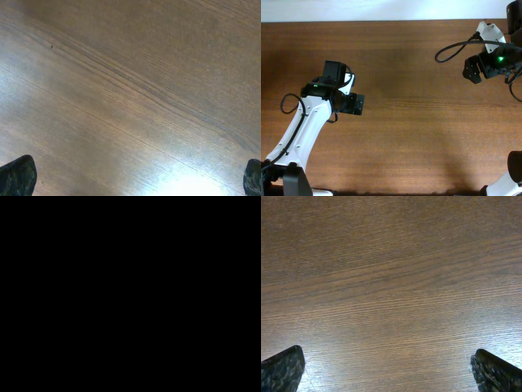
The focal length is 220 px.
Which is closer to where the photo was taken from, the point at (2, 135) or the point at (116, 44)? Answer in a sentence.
For the point at (2, 135) versus the point at (116, 44), closer to the camera is the point at (116, 44).
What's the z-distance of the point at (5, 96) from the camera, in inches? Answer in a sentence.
The camera's distance to the point at (5, 96) comes out to 16.0 inches.
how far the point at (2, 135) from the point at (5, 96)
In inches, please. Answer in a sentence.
The actual distance between the point at (2, 135) and the point at (5, 96) is close to 2.9 inches.
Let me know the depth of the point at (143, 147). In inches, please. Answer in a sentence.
In this image, the depth of the point at (143, 147) is roughly 15.1 inches.
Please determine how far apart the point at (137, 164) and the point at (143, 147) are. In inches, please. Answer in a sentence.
Going straight from the point at (137, 164) to the point at (143, 147) covers 1.3 inches.
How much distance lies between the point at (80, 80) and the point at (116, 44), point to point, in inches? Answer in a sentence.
Measured in 3D, the distance from the point at (80, 80) to the point at (116, 44) is 3.5 inches.
